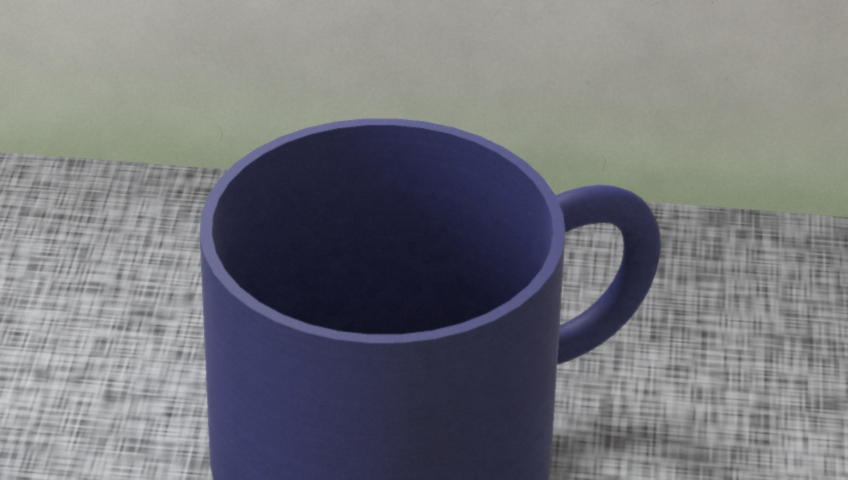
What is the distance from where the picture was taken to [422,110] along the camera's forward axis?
83.6 cm

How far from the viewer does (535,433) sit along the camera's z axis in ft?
2.210

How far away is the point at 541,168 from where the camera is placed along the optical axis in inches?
33.28

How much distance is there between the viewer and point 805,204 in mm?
843

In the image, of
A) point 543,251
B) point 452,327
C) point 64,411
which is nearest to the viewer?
point 452,327

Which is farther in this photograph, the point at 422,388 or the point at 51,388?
the point at 51,388

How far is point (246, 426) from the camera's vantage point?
661 millimetres

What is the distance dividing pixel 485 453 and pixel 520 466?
1.8 cm

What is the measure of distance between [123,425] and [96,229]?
8.7 cm

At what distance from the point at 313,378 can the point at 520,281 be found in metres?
0.085

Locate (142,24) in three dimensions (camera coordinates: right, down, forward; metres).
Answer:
(-0.087, -0.067, 0.827)

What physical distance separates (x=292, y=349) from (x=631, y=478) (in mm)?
119

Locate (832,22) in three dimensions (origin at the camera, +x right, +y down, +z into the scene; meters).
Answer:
(0.123, -0.065, 0.800)

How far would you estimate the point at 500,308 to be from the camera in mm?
636

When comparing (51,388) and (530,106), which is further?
(530,106)

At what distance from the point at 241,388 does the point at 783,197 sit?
25.0 cm

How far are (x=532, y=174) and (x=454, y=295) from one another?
0.058 m

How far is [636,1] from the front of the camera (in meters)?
0.803

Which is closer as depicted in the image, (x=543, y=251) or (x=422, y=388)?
(x=422, y=388)

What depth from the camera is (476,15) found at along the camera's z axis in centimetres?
81.2

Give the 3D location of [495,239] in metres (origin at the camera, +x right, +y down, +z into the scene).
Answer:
(0.019, 0.000, 0.702)

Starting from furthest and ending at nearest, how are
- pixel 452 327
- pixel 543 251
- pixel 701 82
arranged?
1. pixel 701 82
2. pixel 543 251
3. pixel 452 327

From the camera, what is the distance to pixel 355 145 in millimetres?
697
